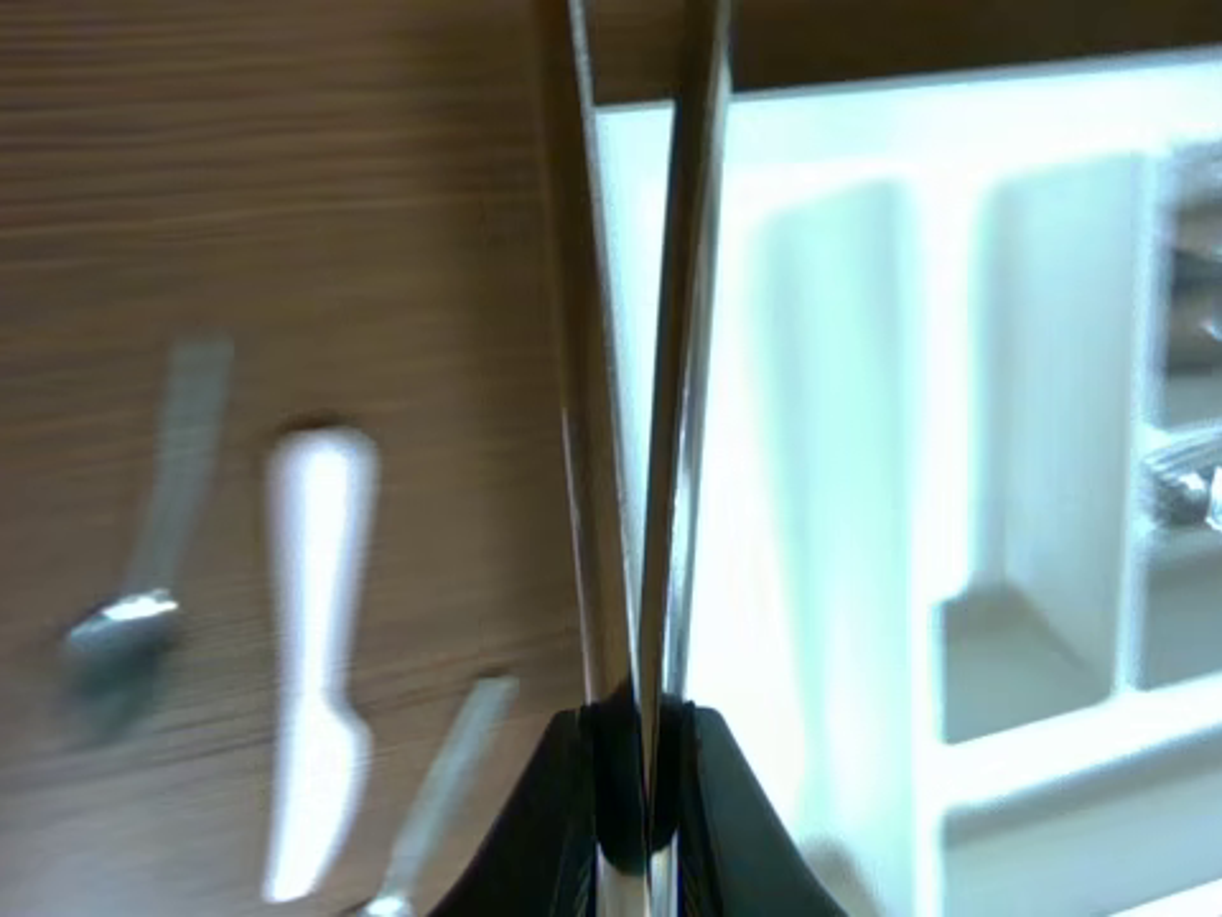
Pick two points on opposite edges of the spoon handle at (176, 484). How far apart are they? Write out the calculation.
Real size ≈ 8.3 cm
Opposite edges: (154, 590), (208, 336)
Apparent size = √((208 − 154)² + (590 − 336)²) = 260 px
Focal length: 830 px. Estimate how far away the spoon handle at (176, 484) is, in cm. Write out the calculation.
Distance from the camera = focal length × real size / apparent size = 830 × 8.3 / 260 = 26.5 cm
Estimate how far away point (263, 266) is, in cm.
24.5
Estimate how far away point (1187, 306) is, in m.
0.32
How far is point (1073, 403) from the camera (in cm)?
29.6
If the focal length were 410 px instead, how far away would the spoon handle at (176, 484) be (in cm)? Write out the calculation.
Distance from the camera = focal length × real size / apparent size = 410 × 8.3 / 260 = 13.1 cm
